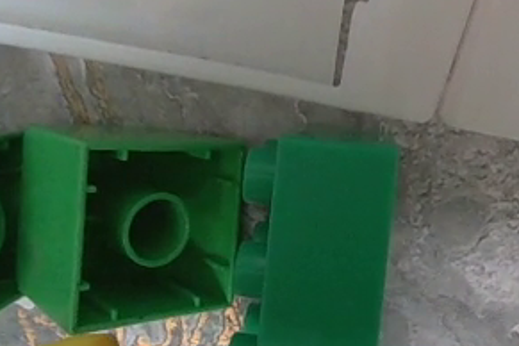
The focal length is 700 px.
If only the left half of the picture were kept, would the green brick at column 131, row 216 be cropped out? no
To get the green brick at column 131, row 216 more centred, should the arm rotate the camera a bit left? yes
